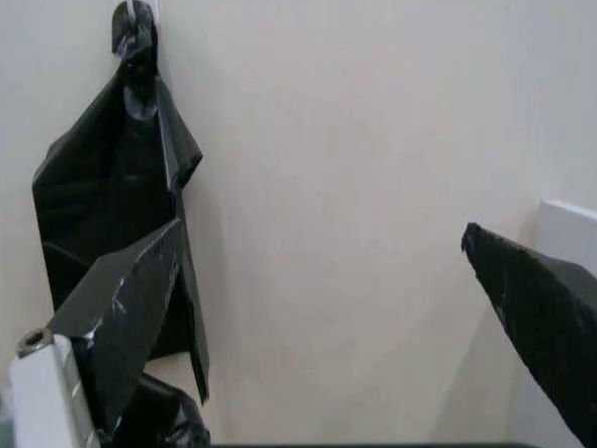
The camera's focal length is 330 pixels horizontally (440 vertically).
Quick one: depth of the surface at [345, 142]?
a: 0.509 meters b: 1.832 meters c: 3.476 meters d: 0.965 meters
a

Can you see whether the surface at [160, 45] or the surface at [338, 295] is farther from the camera?
a: the surface at [338, 295] b: the surface at [160, 45]
a

How far back from the lens is the surface at [243, 218]?
a: 0.522 meters b: 0.261 meters
a

What distance separates the surface at [310, 122] from the surface at [345, 142]?
a: 0.034 meters b: 0.059 meters c: 0.104 meters
b

Now determine: the surface at [370, 286] or the surface at [68, 145], which is farther from the camera?
a: the surface at [68, 145] b: the surface at [370, 286]
b

The surface at [243, 218] from the surface at [338, 295], distance?
a: 0.378 meters b: 0.184 meters
b

How far back from the lens is the surface at [310, 122]?
a: 0.952 meters b: 0.501 meters
b

